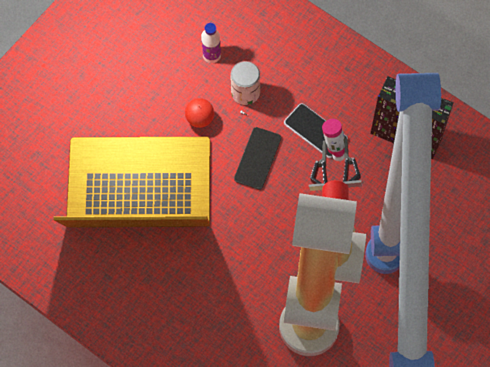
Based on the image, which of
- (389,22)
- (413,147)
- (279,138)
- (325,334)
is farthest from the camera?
(389,22)

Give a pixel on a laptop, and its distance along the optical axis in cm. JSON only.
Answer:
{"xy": [138, 182], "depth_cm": 336.1}

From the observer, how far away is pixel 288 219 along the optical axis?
3336 millimetres

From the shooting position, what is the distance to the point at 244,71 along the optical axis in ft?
11.056

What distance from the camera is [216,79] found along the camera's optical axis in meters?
3.485

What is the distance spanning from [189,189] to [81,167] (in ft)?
0.919

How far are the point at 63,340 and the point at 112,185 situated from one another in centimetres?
80.7

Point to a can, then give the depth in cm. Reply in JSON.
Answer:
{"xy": [245, 82], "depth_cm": 335.8}

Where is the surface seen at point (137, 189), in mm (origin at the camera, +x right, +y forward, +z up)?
(-270, 3354, -14)

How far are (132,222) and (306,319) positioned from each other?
0.500 m

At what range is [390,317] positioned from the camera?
3239 mm

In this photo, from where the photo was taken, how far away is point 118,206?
131.34 inches

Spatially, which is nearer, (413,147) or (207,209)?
(413,147)

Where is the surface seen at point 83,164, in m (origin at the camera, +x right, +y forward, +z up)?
(-0.410, 3.381, 0.049)

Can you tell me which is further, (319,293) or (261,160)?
(261,160)

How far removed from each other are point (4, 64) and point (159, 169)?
20.27 inches

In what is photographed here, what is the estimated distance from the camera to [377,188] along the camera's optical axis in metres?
3.367

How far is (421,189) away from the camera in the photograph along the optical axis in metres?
2.599

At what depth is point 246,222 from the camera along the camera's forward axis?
131.21 inches
